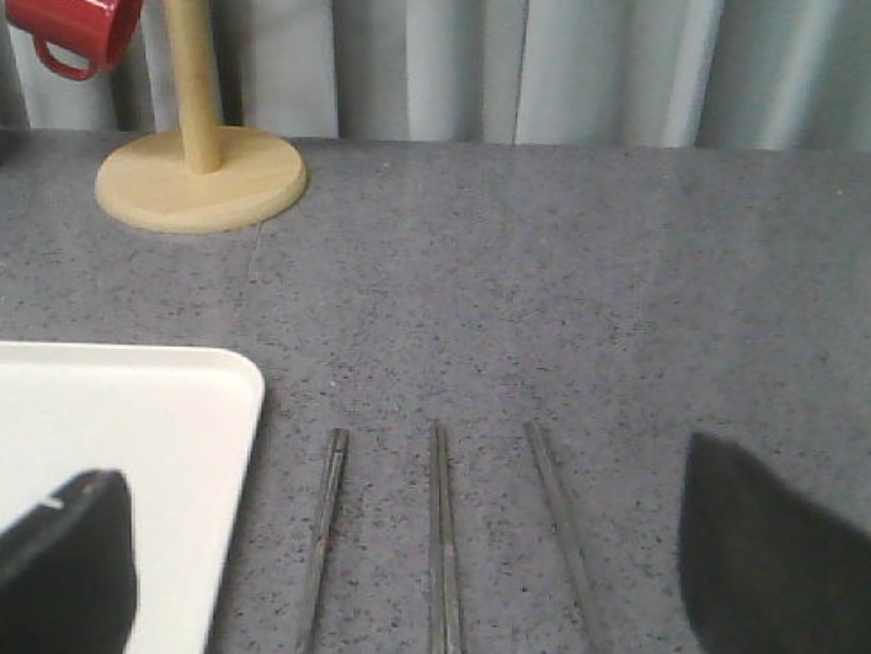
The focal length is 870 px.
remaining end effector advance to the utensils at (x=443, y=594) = 18.9 cm
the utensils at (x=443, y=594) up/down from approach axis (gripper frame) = 16.8 cm down
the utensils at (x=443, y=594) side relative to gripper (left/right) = right
